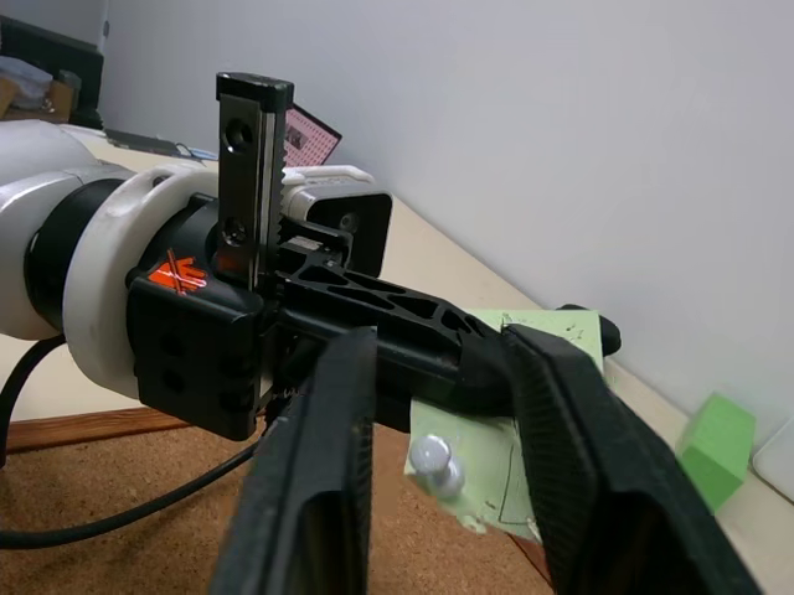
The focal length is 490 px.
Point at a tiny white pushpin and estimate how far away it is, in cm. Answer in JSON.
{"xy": [431, 458], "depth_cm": 11.0}
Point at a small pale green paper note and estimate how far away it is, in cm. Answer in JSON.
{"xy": [491, 498], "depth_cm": 10.9}
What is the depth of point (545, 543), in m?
0.08
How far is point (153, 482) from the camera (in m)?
0.24
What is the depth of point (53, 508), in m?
0.21
